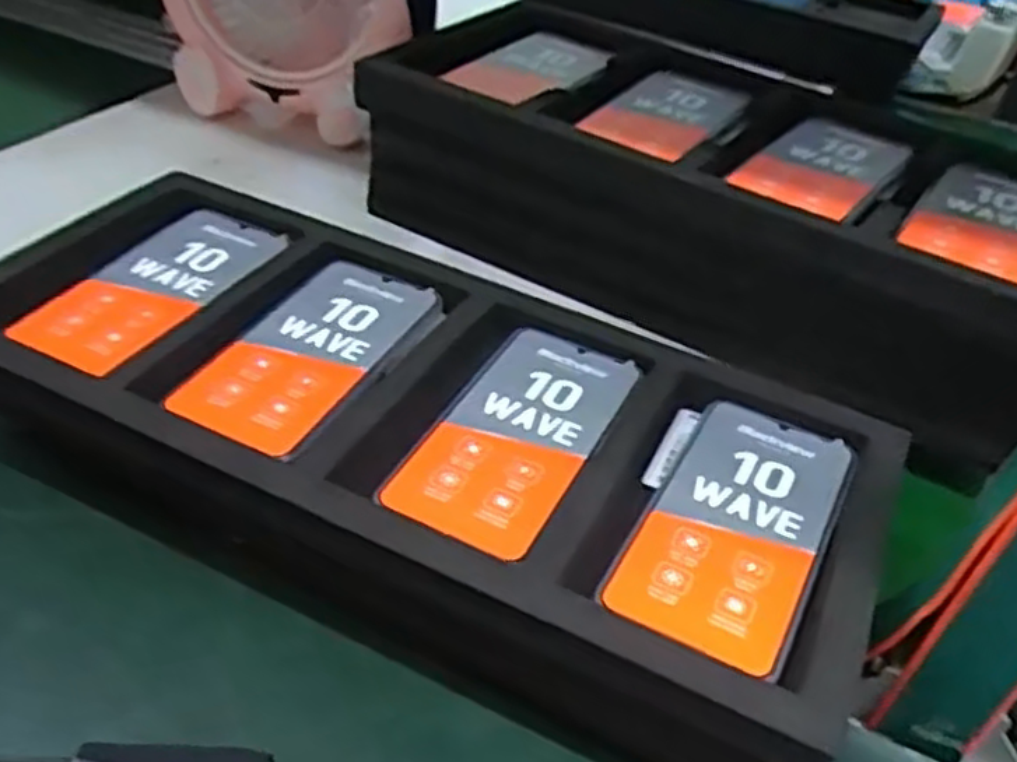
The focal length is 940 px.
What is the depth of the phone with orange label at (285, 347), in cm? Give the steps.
Edges: (165, 407), (437, 297)
Physical span ≈ 16.1 cm
Span in pixels = √((437 - 165)² + (407 - 297)²) = 293 px
Distance = focal length × physical span / span in pixels = 940 × 16.1 / 293 = 51.7 cm
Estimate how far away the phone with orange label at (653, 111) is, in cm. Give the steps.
Edges: (576, 126), (750, 97)
Physical span ≈ 12.4 cm
Span in pixels = √((750 - 576)² + (126 - 97)²) = 176 px
Distance = focal length × physical span / span in pixels = 940 × 12.4 / 176 = 66.2 cm
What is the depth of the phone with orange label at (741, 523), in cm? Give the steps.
Edges: (779, 420), (679, 644)
Physical span ≈ 11.6 cm
Span in pixels = √((779 - 679)² + (644 - 420)²) = 245 px
Distance = focal length × physical span / span in pixels = 940 × 11.6 / 245 = 44.5 cm
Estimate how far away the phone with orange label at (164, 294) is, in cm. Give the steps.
Edges: (5, 335), (286, 239)
Physical span ≈ 17.3 cm
Span in pixels = √((286 - 5)² + (335 - 239)²) = 297 px
Distance = focal length × physical span / span in pixels = 940 × 17.3 / 297 = 54.8 cm
